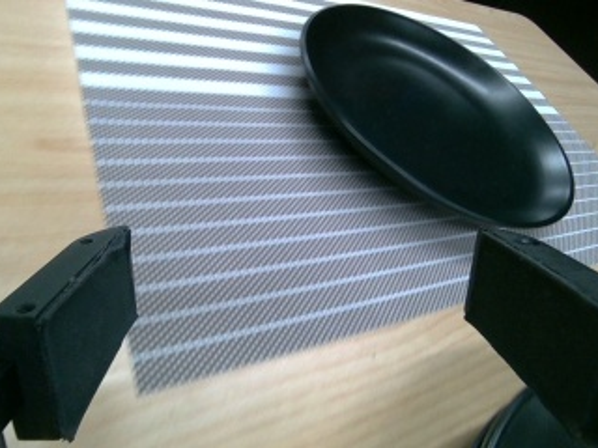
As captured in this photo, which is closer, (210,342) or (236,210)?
(210,342)

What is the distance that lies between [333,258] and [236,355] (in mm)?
72

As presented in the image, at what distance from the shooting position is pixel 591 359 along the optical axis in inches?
2.71

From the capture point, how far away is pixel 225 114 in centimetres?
22.8

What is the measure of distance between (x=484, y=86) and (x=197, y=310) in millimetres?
314

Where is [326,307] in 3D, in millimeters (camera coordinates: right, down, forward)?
(12, 38, 185)

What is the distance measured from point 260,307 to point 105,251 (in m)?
0.100

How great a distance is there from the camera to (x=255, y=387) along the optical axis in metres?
0.151

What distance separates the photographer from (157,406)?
133 millimetres

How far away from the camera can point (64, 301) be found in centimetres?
6.2

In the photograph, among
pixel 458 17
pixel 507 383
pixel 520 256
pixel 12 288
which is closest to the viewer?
pixel 520 256

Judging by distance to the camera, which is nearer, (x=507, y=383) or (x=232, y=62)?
(x=507, y=383)

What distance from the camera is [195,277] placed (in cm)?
16.5

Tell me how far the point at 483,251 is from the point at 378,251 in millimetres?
127

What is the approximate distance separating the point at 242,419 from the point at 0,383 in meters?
0.102

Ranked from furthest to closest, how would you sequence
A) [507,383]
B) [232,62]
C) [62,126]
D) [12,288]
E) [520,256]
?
[232,62], [507,383], [62,126], [12,288], [520,256]

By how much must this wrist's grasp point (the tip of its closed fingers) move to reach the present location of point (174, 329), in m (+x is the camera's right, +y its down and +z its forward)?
(-0.047, 0.032, 0.036)

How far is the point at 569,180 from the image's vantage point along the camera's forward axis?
1.000ft

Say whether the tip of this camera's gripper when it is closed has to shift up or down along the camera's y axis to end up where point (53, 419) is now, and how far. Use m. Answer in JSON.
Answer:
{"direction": "down", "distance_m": 0.024}

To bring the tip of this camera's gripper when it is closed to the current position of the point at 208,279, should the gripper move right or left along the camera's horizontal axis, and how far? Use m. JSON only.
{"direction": "left", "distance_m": 0.038}

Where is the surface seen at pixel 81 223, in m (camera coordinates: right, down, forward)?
(-0.088, 0.000, 0.156)

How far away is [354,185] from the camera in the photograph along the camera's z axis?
24.0cm

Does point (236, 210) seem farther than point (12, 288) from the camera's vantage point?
Yes

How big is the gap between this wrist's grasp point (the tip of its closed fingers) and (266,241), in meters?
0.078

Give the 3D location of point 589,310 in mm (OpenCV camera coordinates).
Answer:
(47, 14, 69)

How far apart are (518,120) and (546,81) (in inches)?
7.98

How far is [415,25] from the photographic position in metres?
0.341
